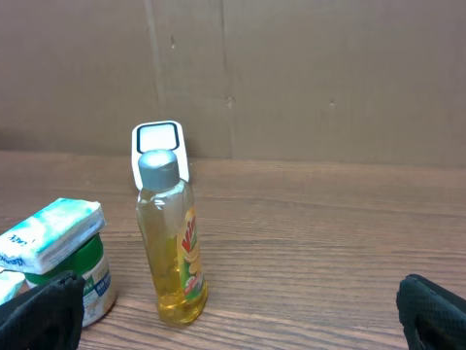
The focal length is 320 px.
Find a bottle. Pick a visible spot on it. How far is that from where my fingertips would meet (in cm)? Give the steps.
Where the fingertips would meet: at (247, 289), depth ≈ 9.5 cm
Bottle: at (166, 209), depth ≈ 25.1 cm
Forward = object depth − fingertip depth = 25.1 − 9.5 = 15.6 cm
Right of the fingertips ≈ -6.5 cm
Down from the fingertips ≈ -0.6 cm
Straight-line distance = √(forward² + right² + down²) = √(15.6² + (-6.5)² + (-0.6)²) = 16.9 cm
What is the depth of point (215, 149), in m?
0.66
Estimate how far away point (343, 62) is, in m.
0.54
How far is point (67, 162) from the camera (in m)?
0.68
